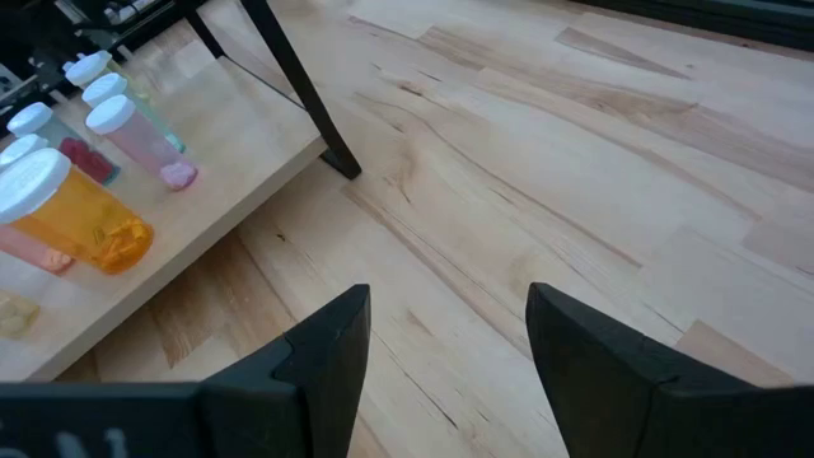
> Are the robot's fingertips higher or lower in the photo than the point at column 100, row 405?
Higher
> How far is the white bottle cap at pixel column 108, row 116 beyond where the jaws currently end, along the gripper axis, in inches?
5.8 inches
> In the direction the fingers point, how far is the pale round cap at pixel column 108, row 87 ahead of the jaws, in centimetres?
17.7 centimetres
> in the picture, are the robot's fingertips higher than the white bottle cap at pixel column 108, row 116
No
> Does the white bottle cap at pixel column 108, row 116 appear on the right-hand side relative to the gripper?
No
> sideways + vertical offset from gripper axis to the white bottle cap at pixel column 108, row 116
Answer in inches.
Left 7.2 inches, then up 1.3 inches
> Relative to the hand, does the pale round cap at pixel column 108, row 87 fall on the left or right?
Left
